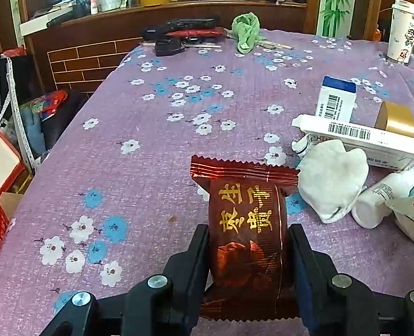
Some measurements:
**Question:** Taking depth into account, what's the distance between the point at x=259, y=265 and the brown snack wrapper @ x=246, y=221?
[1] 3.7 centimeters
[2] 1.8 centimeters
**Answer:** 2

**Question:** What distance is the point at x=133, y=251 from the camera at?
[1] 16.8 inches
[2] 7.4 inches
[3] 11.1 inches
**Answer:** 2

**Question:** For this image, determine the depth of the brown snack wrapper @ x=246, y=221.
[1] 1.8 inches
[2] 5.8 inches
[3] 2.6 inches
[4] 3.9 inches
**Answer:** 4

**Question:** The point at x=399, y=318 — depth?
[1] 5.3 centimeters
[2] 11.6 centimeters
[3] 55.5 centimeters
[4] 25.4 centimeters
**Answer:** 1

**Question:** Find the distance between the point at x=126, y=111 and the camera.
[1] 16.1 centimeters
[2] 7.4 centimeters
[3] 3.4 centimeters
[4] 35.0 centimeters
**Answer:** 4

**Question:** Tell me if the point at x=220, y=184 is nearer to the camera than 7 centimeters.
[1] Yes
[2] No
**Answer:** 2

